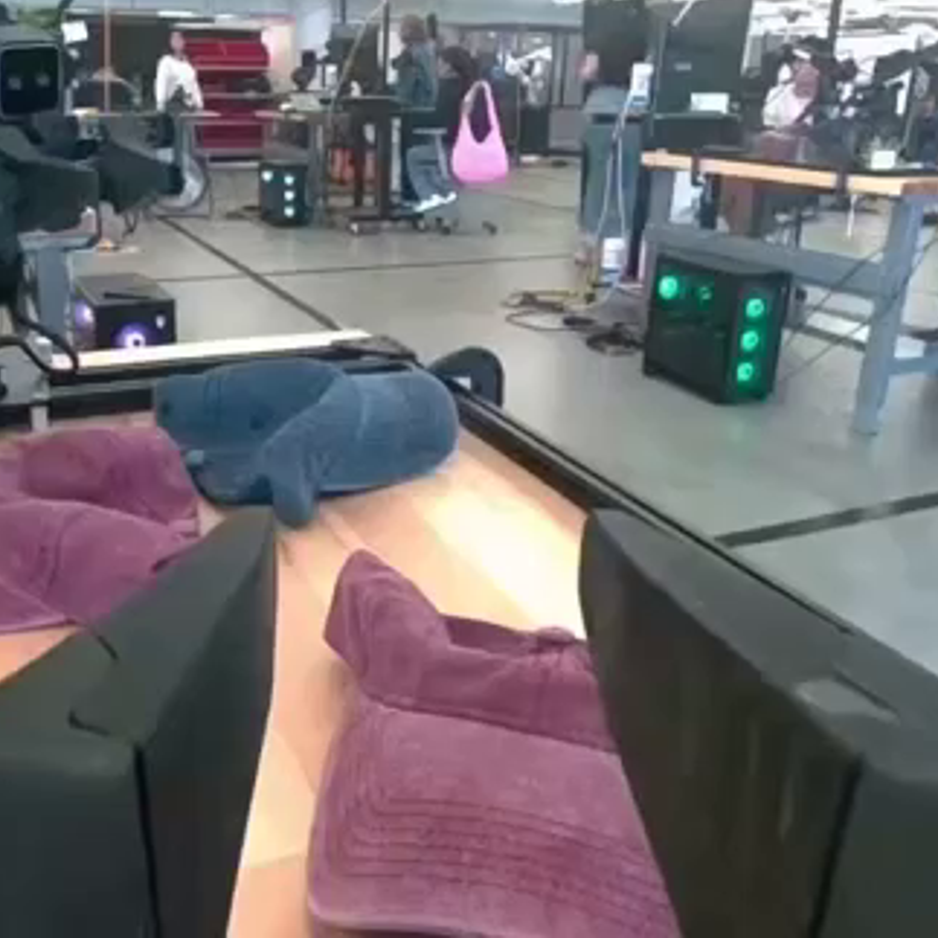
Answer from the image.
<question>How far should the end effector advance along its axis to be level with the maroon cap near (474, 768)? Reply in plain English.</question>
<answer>Estimated 5.7 inches.</answer>
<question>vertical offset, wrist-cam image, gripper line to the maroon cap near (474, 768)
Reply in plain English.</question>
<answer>Go 6.1 inches down.</answer>
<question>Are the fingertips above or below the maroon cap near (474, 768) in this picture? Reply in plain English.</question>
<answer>In the picture, the fingertips are above the maroon cap near (474, 768).</answer>
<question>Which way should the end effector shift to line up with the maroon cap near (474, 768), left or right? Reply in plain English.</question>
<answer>Right, as far as I can tell.</answer>
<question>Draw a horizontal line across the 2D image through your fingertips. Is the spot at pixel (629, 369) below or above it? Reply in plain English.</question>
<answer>The spot at pixel (629, 369) appears above the fingertips in the 2D image.</answer>
